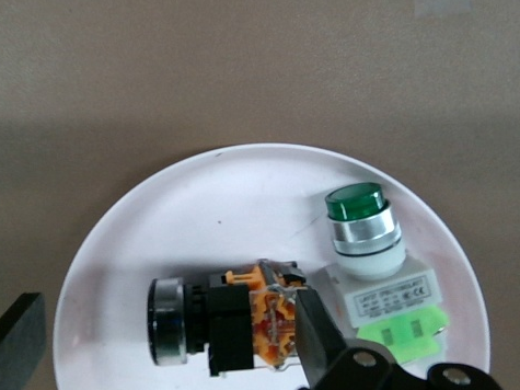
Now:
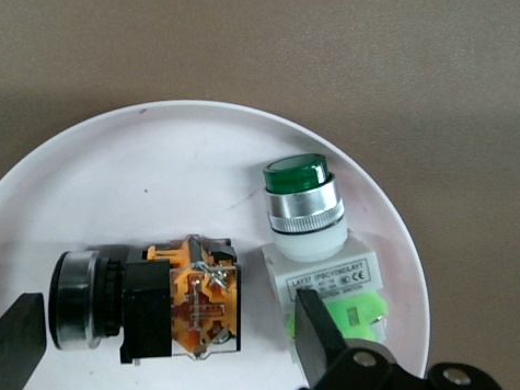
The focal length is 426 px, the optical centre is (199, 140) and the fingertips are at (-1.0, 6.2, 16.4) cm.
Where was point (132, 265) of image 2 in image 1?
[215, 289]
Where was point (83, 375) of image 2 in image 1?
[170, 389]
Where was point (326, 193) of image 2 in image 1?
[385, 219]
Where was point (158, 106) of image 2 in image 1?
[229, 150]
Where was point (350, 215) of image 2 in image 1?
[406, 236]
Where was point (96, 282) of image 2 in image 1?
[185, 305]
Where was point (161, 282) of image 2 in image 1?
[241, 303]
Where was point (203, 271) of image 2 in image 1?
[278, 292]
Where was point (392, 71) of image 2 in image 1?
[435, 103]
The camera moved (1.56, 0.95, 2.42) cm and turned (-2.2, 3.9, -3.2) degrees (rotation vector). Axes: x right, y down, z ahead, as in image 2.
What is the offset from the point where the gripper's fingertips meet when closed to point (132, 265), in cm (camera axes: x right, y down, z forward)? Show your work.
In image 1: (215, 289)
Lens distortion: small
Corrected for the turn = (215, 289) rotated by (2.2, -3.9, 3.2) degrees = (178, 271)
Parallax in x = 178 − 132 = 46 px
Pixels from centre = 178 − 199 = -21 px
Depth = (focal length × move right − pixels from centre × move ahead) ÷ parallax = (426 × 1.56 − (-21) × 2.42) ÷ 46 = (664.56 − (-50.82)) ÷ 46 = 715.38 ÷ 46 = 15.6 cm
Right of the camera = (x − centre x) × depth ÷ focal length = (132 − 199) × 15.6 ÷ 426 = -2.5 cm
Down from the camera = (y − centre y) × depth ÷ focal length = (265 − 140) × 15.6 ÷ 426 = 4.6 cm
Offset = (right, down, depth) − fingertips = (-2.5, 4.6, 15.6) − (-1.0, 6.2, 16.4) = (-1.5, -1.6, -0.8) cm
If I closed now, would that point be between the fingertips? maybe
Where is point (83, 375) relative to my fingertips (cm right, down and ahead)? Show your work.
In image 1: (170, 389)
Lens distortion: small
Corrected for the turn = (170, 389) rotated by (2.2, -3.9, 3.2) degrees = (128, 367)
Parallax in x = 128 − 83 = 45 px
Pixels from centre = 128 − 199 = -71 px
Depth = (focal length × move right − pixels from centre × move ahead) ÷ parallax = (426 × 1.56 − (-71) × 2.42) ÷ 45 = (664.56 − (-171.82)) ÷ 45 = 836.38 ÷ 45 = 18.6 cm
Right of the camera = (x − centre x) × depth ÷ focal length = (83 − 199) × 18.6 ÷ 426 = -5.1 cm
Down from the camera = (y − centre y) × depth ÷ focal length = (375 − 140) × 18.6 ÷ 426 = 10.3 cm
Offset = (right, down, depth) − fingertips = (-5.1, 10.3, 18.6) − (-1.0, 6.2, 16.4) = (-4.1, 4.1, 2.2) cm
If I closed now, would that point be between the fingertips? no
